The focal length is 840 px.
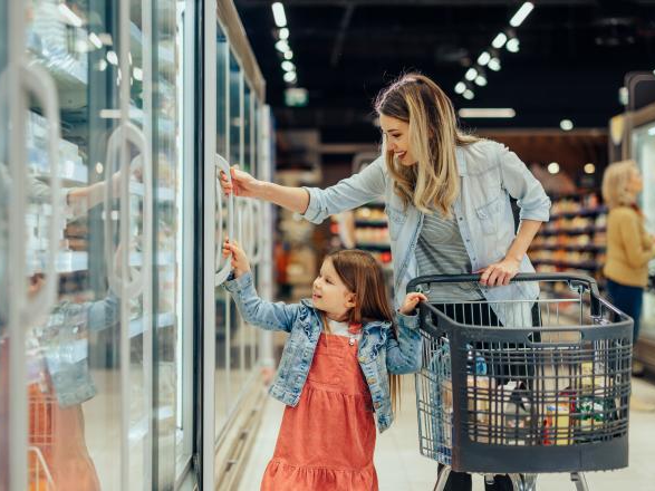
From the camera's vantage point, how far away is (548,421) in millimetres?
1978

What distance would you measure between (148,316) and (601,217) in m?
12.2

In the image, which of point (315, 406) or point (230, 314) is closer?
point (315, 406)

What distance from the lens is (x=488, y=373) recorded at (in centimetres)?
198

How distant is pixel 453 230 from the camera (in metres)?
2.54

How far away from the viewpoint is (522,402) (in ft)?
6.41

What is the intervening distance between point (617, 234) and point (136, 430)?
428cm

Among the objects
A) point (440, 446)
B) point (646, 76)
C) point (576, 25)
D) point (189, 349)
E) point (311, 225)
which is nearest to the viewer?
point (440, 446)

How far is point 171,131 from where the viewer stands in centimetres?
260

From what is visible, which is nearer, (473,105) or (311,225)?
(473,105)

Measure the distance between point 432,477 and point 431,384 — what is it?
5.86 ft

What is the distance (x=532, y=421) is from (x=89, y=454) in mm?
1025

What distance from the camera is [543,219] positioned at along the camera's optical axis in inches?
99.3

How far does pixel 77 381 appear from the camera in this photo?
179 centimetres

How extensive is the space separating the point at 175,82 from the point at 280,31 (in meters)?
5.94

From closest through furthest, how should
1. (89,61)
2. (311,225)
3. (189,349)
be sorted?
1. (89,61)
2. (189,349)
3. (311,225)

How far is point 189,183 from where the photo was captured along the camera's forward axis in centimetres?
298

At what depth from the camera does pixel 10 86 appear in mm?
1251

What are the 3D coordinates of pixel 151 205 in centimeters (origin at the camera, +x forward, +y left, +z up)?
(220, 46, 10)

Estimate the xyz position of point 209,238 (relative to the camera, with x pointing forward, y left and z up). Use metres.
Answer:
(2.48, 0.35, 0.02)

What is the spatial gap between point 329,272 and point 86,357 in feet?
2.89

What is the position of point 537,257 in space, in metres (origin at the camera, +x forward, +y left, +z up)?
(16.85, -4.23, -0.24)

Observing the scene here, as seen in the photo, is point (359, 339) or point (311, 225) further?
point (311, 225)
